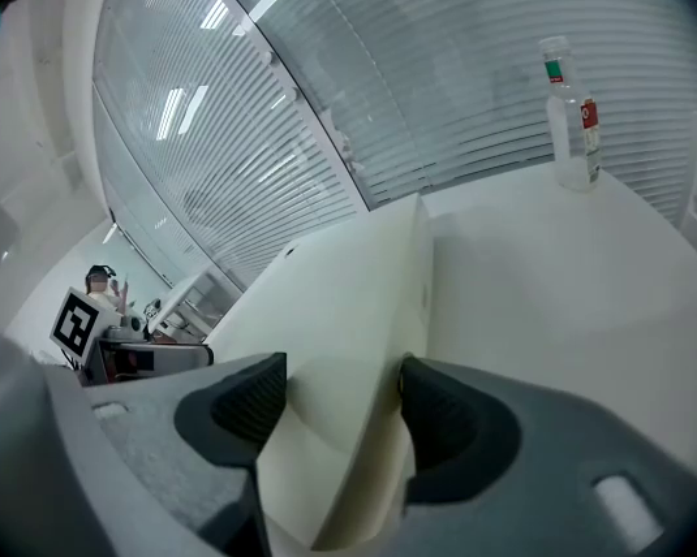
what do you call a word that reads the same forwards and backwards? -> it's called a palindrome.
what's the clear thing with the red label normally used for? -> it's a bottle, normally used for holding a drink or other liquid.
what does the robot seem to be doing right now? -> it seems to be gripping or handling something on a white table.
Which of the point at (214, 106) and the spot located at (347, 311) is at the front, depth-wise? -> spot located at (347, 311)
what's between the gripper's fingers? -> a white, box-like object
